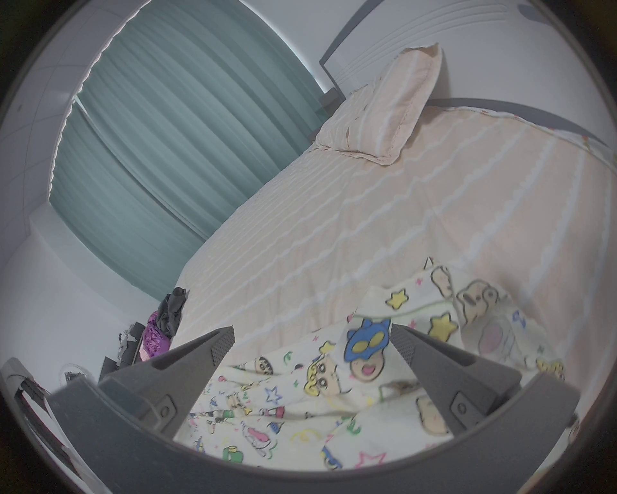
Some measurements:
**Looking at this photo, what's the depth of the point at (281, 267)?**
The camera is 0.349 metres from the point at (281, 267).

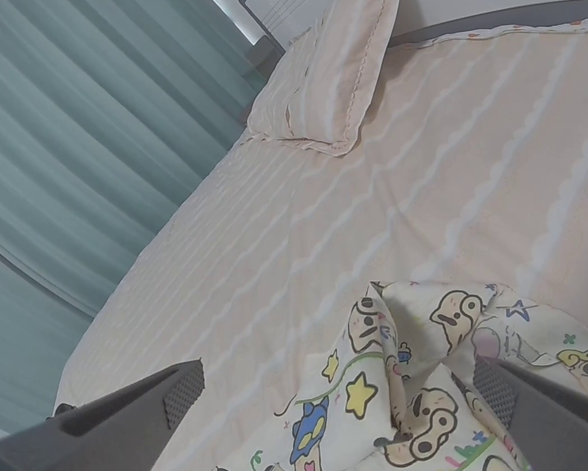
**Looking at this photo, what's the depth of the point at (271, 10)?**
The camera is 0.936 metres from the point at (271, 10).

